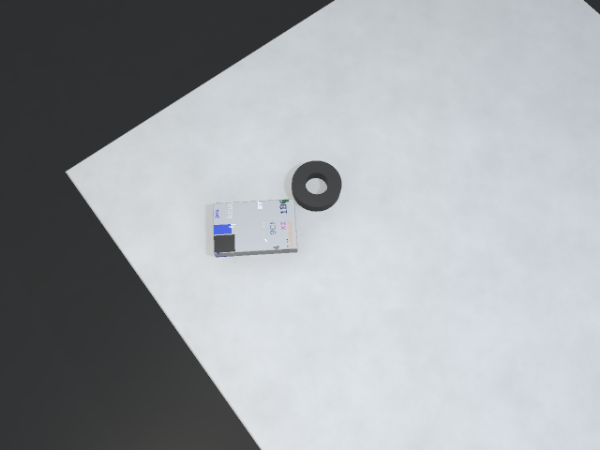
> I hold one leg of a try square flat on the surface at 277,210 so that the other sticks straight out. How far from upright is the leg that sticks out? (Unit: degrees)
Roughly 0°
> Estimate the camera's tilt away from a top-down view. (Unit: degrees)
Roughly 18°
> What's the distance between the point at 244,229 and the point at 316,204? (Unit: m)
Roughly 0.10m
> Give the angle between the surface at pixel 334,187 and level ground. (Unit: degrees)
Roughly 1°
